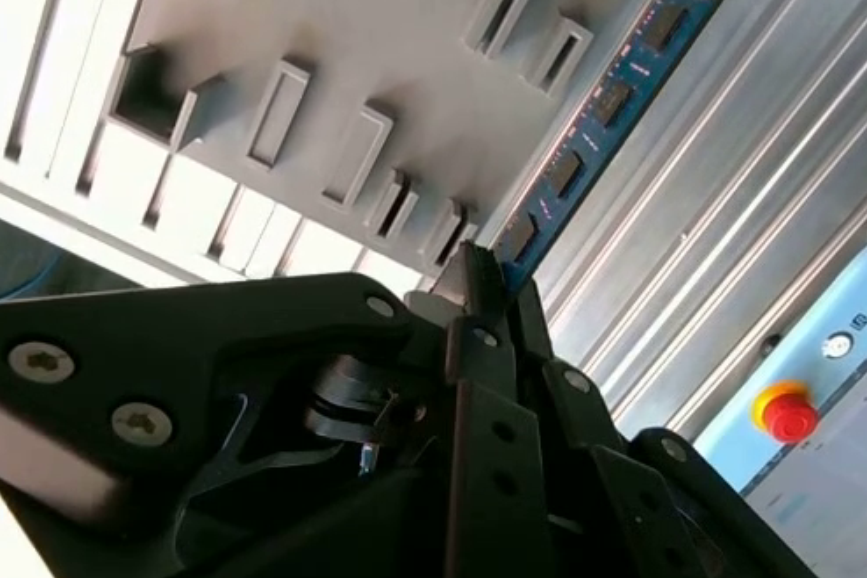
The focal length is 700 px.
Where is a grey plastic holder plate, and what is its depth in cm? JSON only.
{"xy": [378, 86], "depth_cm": 35.9}
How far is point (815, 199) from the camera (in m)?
0.40
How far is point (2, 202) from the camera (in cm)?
39.4
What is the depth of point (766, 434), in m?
0.43
